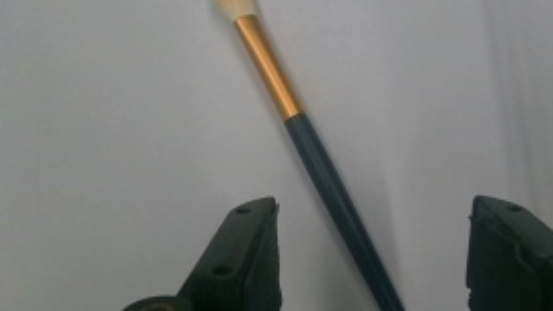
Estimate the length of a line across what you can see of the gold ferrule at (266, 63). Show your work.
Actual size ~ 3.4 cm
Opposite edges: (243, 17), (293, 117)
Size in pixels = sqrt((293 - 243)**2 + (117 - 17)**2) = 112 px
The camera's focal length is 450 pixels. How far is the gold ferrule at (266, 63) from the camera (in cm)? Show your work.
Distance = focal length * actual size / size in pixels = 450 * 3.4 / 112 = 13.7 cm
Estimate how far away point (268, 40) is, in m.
0.145
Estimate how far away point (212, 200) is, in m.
0.143
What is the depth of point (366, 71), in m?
0.145
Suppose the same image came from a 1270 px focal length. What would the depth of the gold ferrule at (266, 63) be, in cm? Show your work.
Distance = focal length * actual size / size in pixels = 1270 * 3.4 / 112 = 38.6 cm
